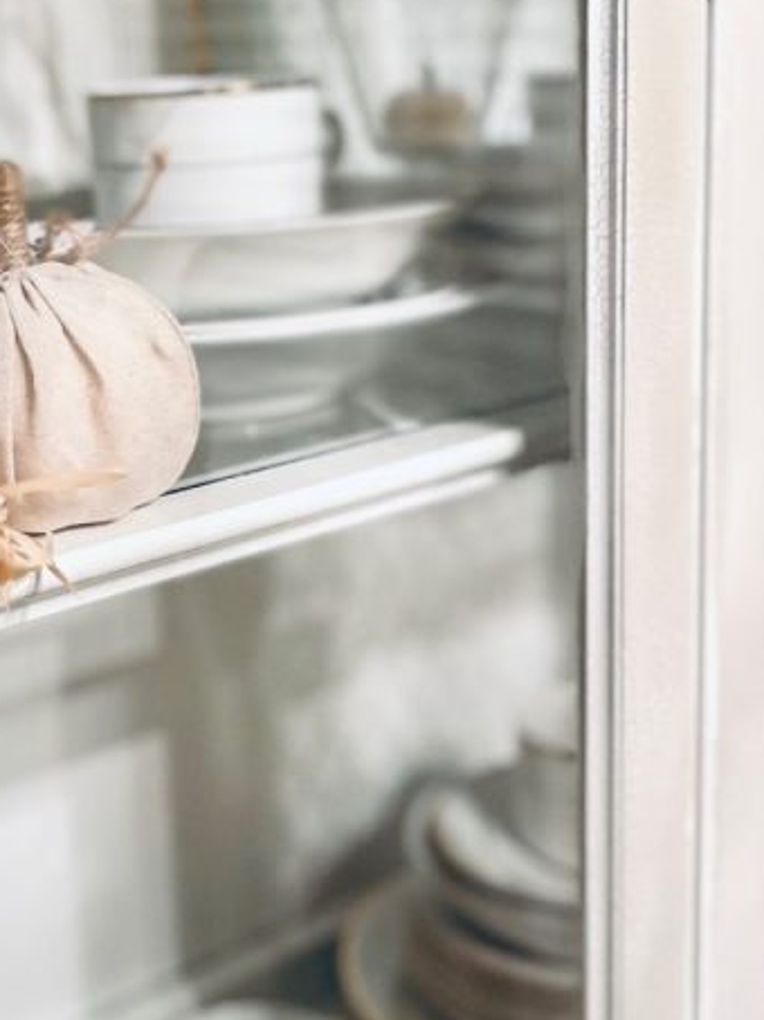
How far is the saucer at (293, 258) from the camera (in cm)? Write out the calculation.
Endpoints: (98, 254), (448, 213)
Real span ~ 16.4 cm
Apparent span = sqrt((448 - 98)**2 + (254 - 213)**2) = 352 px
Focal length ~ 1760 px
Distance = focal length * real span / apparent span = 1760 * 16.4 / 352 = 82.0 cm
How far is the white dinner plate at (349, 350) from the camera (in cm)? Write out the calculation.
Endpoints: (189, 346), (480, 302)
Real span ~ 13.5 cm
Apparent span = sqrt((480 - 189)**2 + (346 - 302)**2) = 294 px
Distance = focal length * real span / apparent span = 1760 * 13.5 / 294 = 80.8 cm
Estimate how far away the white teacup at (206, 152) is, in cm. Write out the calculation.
Endpoints: (91, 152), (326, 152)
Real span ~ 11.1 cm
Apparent span = 326 - 91 = 235 px
Distance = focal length * real span / apparent span = 1760 * 11.1 / 235 = 83.1 cm
